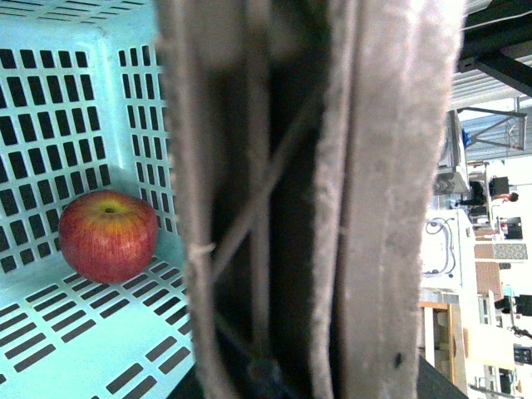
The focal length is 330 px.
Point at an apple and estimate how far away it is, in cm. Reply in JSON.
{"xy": [108, 235], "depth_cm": 25.5}
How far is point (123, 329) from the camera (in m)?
0.247
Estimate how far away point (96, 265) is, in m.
0.256
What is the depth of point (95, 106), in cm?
28.5
